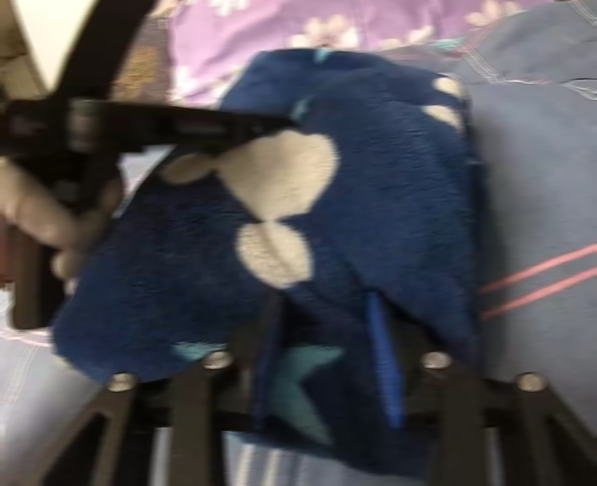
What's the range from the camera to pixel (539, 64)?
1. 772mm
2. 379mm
2.

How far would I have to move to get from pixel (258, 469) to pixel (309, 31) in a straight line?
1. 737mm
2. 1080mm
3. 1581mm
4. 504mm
2.

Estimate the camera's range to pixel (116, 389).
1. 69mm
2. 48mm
1.

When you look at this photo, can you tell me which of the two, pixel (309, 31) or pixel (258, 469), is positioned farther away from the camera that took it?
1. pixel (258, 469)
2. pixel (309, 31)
2.

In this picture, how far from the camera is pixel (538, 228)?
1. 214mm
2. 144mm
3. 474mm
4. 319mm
2.

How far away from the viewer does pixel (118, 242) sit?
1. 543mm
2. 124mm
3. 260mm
2.

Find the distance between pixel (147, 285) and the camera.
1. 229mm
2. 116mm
2.

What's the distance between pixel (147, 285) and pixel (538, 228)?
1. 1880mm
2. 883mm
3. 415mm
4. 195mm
4.

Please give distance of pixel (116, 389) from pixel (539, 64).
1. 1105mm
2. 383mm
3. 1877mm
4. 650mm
4.

